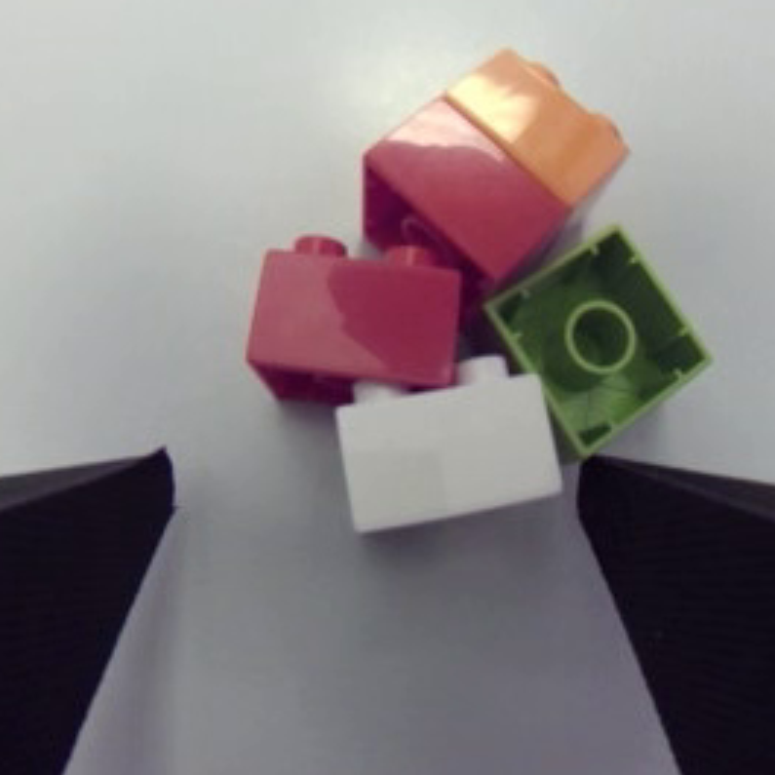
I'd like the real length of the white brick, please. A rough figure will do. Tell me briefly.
My estimate is 3 cm.
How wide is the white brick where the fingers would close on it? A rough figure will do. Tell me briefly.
I'd put it at 2 cm.
